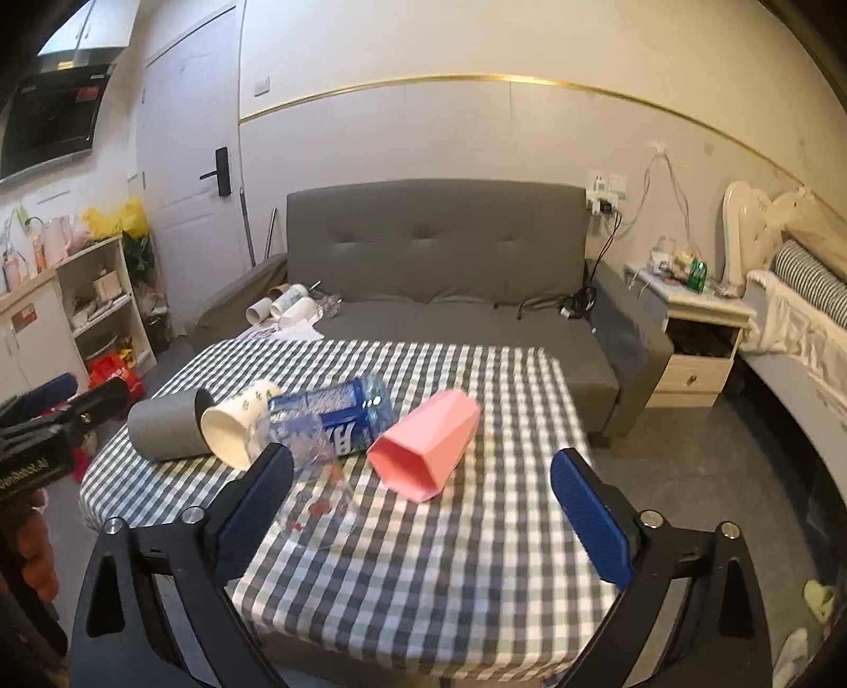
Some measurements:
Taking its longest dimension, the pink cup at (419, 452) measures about 4 inches.
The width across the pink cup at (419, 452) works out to 2 inches.
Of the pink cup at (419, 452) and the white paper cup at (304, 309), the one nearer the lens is the pink cup.
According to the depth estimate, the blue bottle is 10 inches from the camera.
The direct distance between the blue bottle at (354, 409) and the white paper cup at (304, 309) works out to 35 inches.
